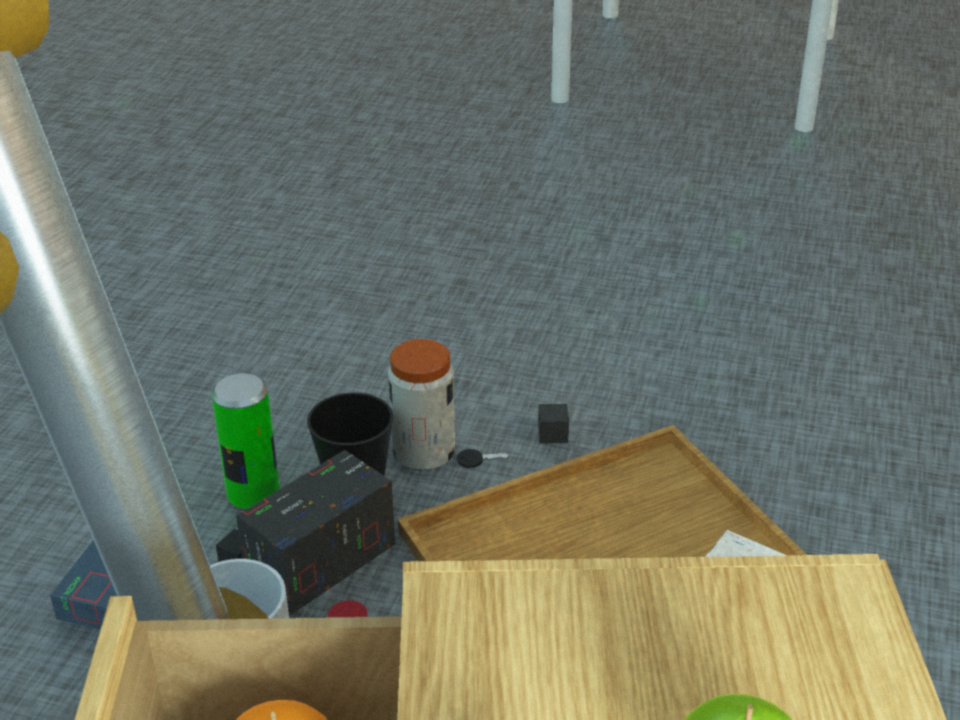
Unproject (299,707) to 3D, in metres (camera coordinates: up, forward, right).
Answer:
(-0.192, 0.738, -0.100)

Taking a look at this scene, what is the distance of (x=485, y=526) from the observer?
50.78 inches

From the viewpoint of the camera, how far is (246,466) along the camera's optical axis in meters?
1.278

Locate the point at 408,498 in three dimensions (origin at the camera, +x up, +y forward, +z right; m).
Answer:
(-0.138, 1.329, -0.071)

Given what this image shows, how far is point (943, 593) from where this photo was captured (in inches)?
47.90

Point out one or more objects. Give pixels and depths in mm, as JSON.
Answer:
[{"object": "can", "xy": [245, 439], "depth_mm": 1260}, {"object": "box", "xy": [320, 527], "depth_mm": 1178}]

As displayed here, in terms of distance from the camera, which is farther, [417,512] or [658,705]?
[417,512]

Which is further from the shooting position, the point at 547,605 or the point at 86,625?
the point at 86,625

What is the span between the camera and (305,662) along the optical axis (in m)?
0.774

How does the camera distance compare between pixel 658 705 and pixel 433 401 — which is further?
pixel 433 401

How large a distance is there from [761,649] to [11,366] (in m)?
1.073

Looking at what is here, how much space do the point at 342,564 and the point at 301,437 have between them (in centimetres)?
22.2

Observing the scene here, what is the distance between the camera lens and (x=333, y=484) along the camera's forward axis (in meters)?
1.223

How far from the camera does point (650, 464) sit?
1365mm

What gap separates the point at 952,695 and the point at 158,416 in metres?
0.841

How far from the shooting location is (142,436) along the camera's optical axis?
33.97 inches

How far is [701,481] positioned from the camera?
1.342m

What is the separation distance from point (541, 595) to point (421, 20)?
1.816 meters
